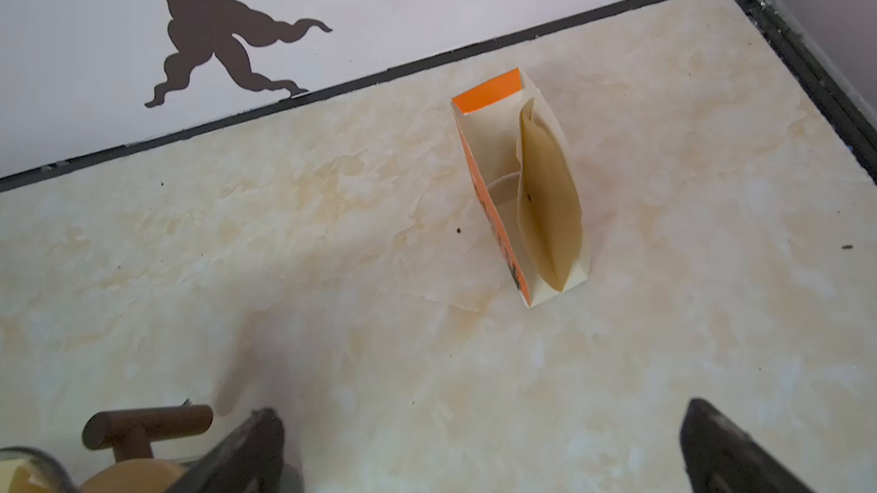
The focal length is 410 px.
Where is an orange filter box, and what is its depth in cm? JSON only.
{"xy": [515, 143], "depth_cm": 29.5}
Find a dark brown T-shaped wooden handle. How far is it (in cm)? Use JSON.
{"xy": [125, 431], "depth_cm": 25.0}
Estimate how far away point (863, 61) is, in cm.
37.6
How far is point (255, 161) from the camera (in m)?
0.453
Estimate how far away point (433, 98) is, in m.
0.444
